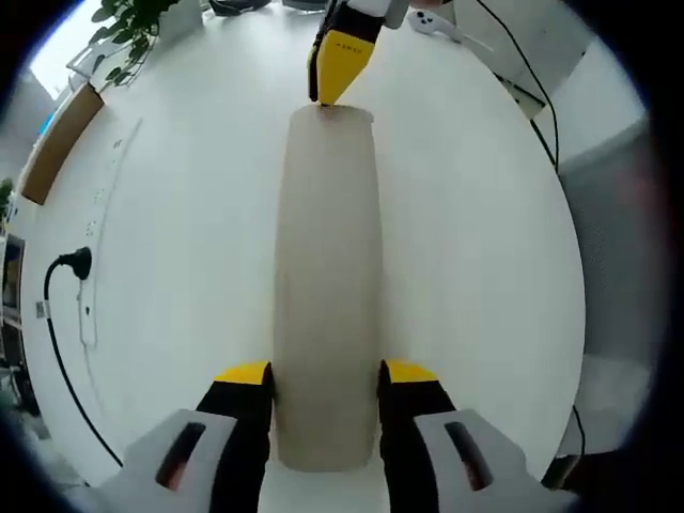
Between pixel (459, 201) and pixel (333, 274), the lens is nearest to pixel (333, 274).
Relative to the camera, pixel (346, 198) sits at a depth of 10.5 cm.
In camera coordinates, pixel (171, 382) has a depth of 12.1 cm.
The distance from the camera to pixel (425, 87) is 19.0 cm.
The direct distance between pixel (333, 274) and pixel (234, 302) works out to 7.9 cm.
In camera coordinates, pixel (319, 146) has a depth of 10.8 cm.
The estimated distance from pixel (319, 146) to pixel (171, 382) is 19.4 cm.
